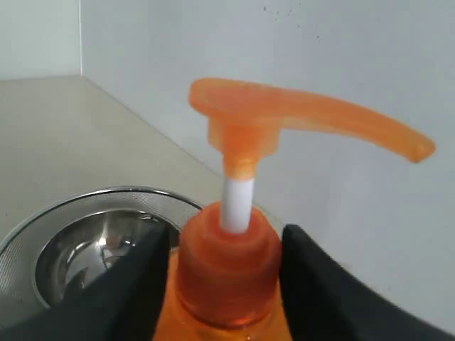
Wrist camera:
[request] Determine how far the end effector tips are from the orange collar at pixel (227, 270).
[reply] 20 mm
